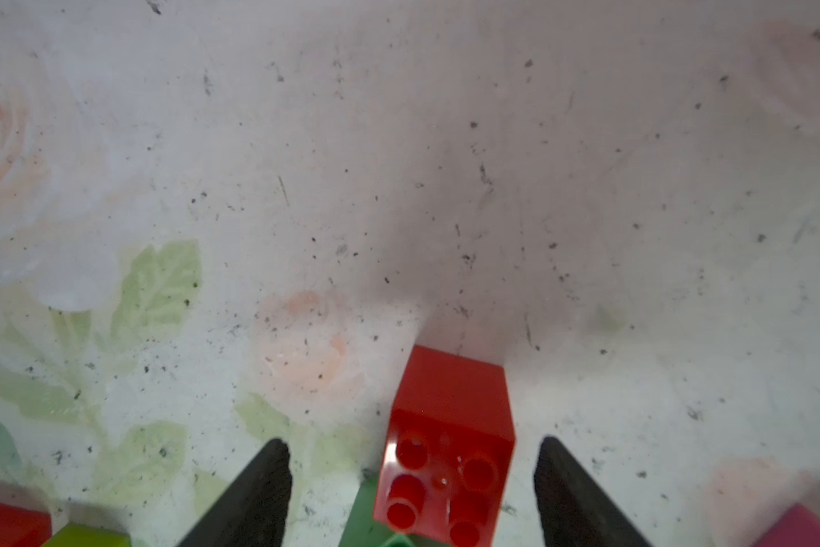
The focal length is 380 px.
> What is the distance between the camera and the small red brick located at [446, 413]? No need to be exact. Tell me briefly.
Somewhere near 10 cm.
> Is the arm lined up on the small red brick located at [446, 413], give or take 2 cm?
Yes.
